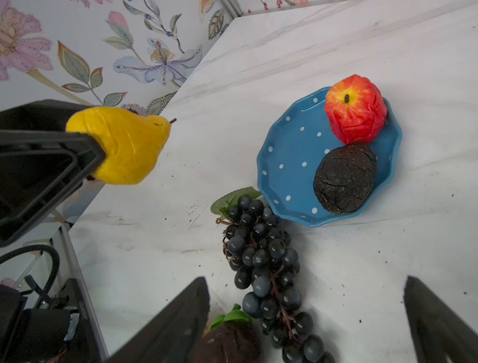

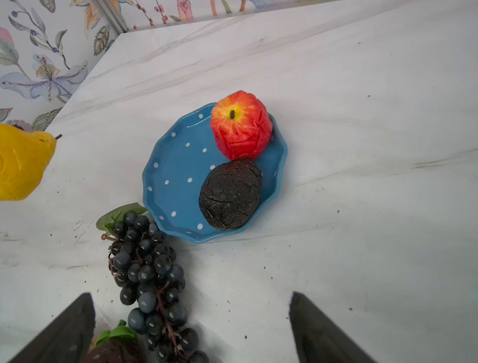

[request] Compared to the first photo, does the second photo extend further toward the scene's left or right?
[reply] right
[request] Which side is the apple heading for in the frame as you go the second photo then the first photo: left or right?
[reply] right
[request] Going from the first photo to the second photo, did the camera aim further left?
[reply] no
